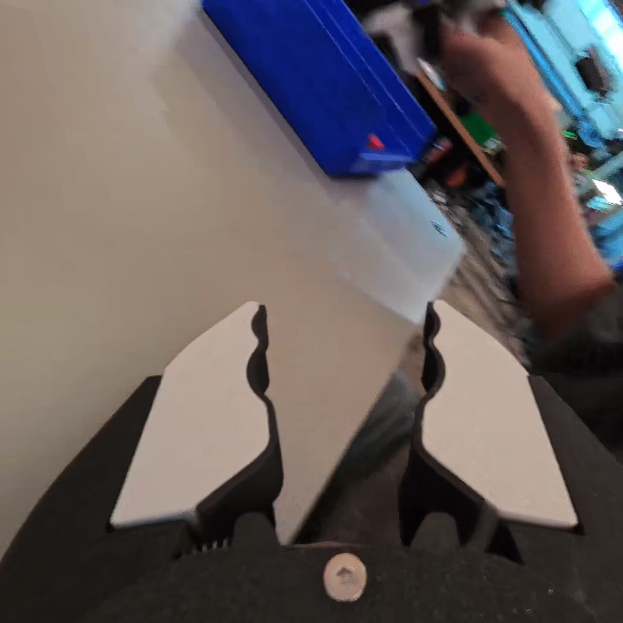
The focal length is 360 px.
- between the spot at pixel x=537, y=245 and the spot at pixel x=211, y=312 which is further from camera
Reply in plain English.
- Between the spot at pixel x=537, y=245 and the spot at pixel x=211, y=312, the one lying at greater depth is the spot at pixel x=537, y=245.
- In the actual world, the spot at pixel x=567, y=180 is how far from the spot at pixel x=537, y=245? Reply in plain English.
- The distance from the spot at pixel x=567, y=180 to the spot at pixel x=537, y=245 is 7.1 centimetres.
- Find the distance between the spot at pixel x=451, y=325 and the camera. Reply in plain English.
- In this image, the depth of the spot at pixel x=451, y=325 is roughly 10.6 centimetres.
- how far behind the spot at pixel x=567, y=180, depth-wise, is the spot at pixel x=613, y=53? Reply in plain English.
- Compared with the spot at pixel x=567, y=180, the spot at pixel x=613, y=53 is farther from the lens by 433.6 centimetres.
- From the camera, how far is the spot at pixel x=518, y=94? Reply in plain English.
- The depth at the spot at pixel x=518, y=94 is 35.3 centimetres.
